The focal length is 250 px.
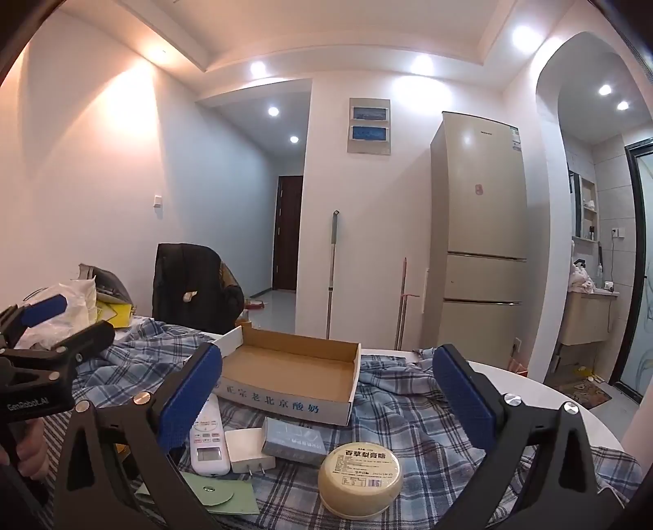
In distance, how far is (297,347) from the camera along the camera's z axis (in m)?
0.452

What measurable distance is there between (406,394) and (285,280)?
4.331 meters

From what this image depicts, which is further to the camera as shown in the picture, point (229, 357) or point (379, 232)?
point (379, 232)

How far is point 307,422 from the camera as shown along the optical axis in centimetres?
27.7

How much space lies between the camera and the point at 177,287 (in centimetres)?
140.5

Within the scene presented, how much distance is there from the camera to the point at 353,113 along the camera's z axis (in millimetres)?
1648

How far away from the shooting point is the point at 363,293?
1.754 meters

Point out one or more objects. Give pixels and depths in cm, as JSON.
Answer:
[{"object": "round tin", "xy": [360, 477], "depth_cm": 14.7}, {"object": "empty cardboard box", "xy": [294, 379], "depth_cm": 37.1}]

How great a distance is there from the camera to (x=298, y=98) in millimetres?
2114

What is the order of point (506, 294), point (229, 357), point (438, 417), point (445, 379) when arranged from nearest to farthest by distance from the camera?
1. point (445, 379)
2. point (438, 417)
3. point (229, 357)
4. point (506, 294)

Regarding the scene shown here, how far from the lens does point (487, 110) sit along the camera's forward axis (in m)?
1.430

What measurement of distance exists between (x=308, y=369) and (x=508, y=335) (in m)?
1.336

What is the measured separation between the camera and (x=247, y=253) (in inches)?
143.81

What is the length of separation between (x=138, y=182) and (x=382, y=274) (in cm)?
203.7

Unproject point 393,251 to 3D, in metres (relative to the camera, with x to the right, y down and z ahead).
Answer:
(0.470, -0.146, 1.694)

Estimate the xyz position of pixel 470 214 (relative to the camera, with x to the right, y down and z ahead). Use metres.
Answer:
(0.761, -0.305, 1.132)

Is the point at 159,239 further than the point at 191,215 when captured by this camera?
No

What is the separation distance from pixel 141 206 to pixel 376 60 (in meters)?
2.220
